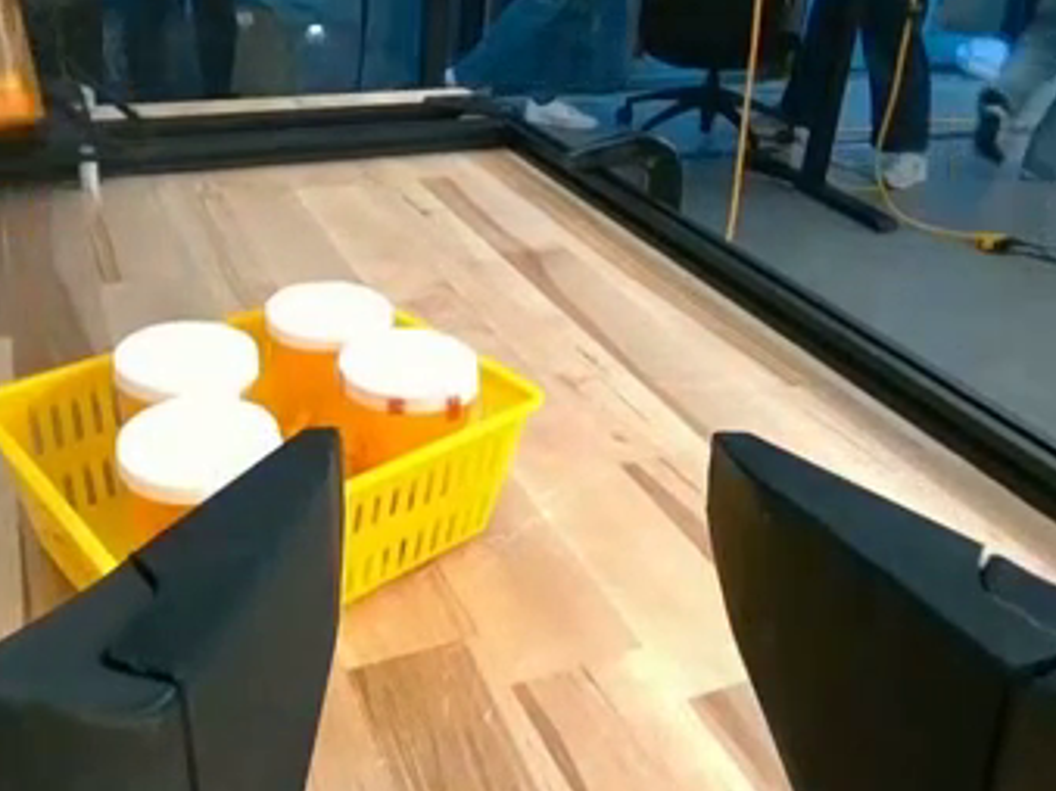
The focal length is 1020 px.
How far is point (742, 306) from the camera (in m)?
0.545
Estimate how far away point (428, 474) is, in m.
0.311
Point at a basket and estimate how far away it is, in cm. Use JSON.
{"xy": [422, 496], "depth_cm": 31.5}
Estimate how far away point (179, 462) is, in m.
0.269
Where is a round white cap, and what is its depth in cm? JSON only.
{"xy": [409, 369], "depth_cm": 32.2}
